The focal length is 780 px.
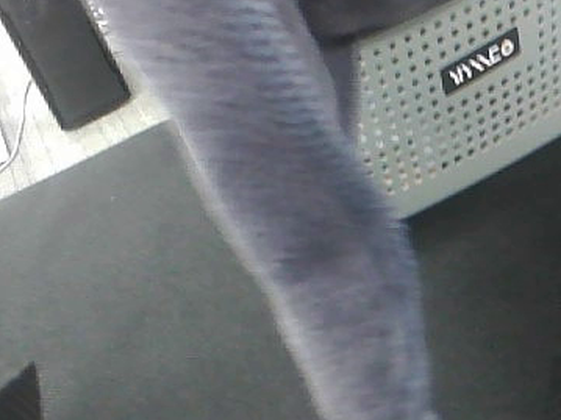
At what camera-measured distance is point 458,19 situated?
17.08 inches

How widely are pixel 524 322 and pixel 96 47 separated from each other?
1.979 meters

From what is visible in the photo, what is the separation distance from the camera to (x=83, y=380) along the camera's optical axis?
0.501 meters

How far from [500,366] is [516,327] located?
2.8 centimetres

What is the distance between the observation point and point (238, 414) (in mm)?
448

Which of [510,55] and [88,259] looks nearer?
[510,55]

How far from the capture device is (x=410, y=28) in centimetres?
42.2

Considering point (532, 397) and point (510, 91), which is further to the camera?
point (510, 91)

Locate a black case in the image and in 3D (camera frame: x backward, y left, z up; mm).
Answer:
[52, 24], at (-2148, 622, 508)

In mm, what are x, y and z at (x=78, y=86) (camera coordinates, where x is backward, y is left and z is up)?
(-2267, 582, 357)

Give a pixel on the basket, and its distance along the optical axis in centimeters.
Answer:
(521, 33), 46.6 centimeters

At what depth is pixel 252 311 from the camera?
0.505 metres

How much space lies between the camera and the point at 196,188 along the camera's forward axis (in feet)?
2.034

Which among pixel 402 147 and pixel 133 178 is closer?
pixel 402 147

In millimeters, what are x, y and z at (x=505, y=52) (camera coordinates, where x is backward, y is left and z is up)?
(-468, -135, 94)

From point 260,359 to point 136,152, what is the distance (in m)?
0.277

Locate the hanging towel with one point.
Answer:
[303,172]

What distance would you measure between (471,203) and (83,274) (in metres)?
0.284

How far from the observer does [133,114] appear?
2186 mm

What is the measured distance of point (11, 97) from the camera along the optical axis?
2.402 m
